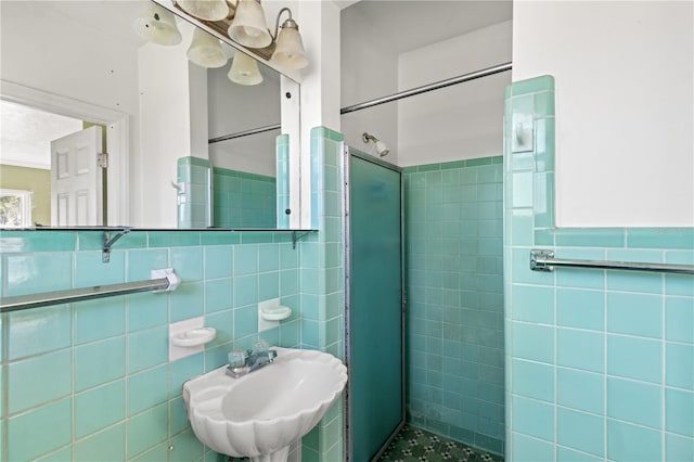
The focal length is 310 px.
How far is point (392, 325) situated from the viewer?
2051 mm

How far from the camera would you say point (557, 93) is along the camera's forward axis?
1.00 m

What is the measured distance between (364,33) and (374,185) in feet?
3.38

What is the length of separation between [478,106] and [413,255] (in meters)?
1.10

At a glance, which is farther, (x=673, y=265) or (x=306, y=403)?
(x=306, y=403)

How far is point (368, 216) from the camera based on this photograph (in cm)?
177

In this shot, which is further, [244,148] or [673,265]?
[244,148]

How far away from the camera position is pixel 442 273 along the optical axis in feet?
7.11

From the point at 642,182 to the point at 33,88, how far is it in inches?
63.5

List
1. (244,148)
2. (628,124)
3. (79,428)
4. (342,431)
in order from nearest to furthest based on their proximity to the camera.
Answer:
(79,428) → (628,124) → (244,148) → (342,431)

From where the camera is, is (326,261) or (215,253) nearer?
(215,253)

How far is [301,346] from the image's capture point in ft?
4.80

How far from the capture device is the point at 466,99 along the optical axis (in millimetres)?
2131

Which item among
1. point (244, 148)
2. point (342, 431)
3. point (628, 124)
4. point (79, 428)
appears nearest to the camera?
point (79, 428)

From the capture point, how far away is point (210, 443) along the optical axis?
86 cm

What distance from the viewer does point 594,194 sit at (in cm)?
96

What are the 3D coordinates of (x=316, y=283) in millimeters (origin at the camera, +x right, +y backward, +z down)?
(-141, -1429, 240)

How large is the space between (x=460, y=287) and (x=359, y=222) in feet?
3.02

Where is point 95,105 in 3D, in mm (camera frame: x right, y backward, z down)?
(-677, -843, -338)

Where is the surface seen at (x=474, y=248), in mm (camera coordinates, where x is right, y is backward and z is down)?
(840, -2061, 118)

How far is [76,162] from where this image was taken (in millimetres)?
780

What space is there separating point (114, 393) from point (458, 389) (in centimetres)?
197

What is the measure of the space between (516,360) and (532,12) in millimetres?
1161
